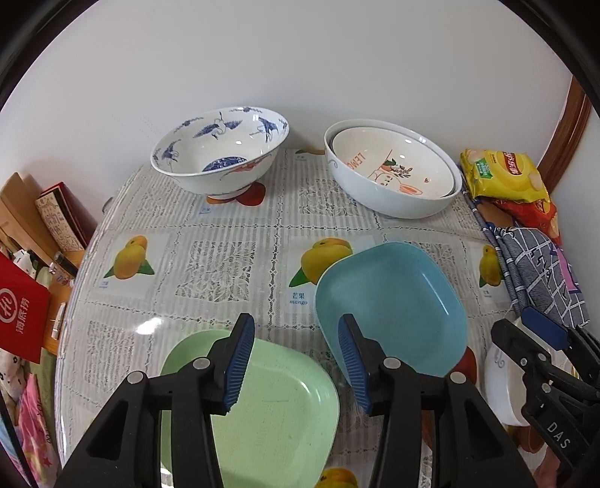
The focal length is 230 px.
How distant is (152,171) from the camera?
33.7 cm

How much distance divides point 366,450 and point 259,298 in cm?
17.9

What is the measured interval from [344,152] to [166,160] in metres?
0.250

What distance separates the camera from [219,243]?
0.256m

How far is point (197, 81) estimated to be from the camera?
0.842ft

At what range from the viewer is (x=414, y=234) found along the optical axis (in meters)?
0.265

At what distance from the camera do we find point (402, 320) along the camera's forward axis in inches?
8.14

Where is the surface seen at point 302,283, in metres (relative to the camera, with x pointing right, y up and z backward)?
(0.007, -0.022, -0.228)

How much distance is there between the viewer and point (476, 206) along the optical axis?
0.300 meters

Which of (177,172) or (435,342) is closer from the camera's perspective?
(435,342)

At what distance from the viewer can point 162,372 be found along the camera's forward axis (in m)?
0.148

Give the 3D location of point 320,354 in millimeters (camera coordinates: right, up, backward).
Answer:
(22, -83, -195)

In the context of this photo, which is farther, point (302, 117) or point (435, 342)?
point (302, 117)

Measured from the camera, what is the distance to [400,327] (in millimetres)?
203

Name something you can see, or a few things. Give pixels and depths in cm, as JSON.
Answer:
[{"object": "blue plate", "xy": [393, 300], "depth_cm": 21.7}, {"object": "green plate", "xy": [277, 413], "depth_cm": 16.0}]

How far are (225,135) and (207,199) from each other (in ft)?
0.376

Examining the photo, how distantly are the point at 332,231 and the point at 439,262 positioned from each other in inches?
5.55
